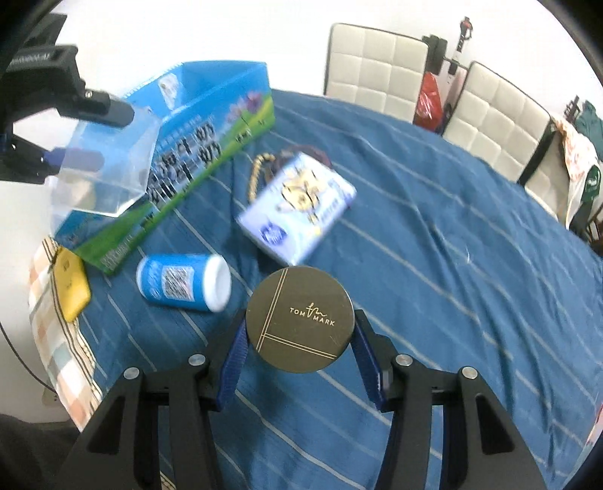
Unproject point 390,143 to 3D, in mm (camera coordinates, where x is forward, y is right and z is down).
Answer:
(290, 130, -164)

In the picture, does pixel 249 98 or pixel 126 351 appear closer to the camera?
pixel 126 351

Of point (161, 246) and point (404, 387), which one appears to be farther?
point (161, 246)

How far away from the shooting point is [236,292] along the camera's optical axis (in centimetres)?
20.8

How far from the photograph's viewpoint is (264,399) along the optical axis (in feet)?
0.546

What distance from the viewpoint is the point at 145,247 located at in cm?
23.4

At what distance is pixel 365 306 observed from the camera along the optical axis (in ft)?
0.658

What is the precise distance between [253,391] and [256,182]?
8.86 inches

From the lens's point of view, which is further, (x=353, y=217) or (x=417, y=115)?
(x=417, y=115)

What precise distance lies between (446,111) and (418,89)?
14.9 cm

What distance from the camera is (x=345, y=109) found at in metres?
0.337

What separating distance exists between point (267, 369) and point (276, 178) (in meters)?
0.167

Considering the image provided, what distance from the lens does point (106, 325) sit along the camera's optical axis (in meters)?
0.191

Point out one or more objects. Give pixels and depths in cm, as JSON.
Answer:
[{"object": "white cap", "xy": [218, 283], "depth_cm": 18.3}, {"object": "blue tablecloth", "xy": [452, 264], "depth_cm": 21.2}, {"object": "tissue pack", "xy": [298, 215], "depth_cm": 19.5}, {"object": "round gold tin", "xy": [300, 319], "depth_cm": 10.8}]

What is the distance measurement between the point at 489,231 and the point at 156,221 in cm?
41.6

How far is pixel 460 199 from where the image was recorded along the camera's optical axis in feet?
0.793

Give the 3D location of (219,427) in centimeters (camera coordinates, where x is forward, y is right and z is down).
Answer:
(15.3, -7.1, 15.0)

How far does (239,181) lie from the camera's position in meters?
0.269
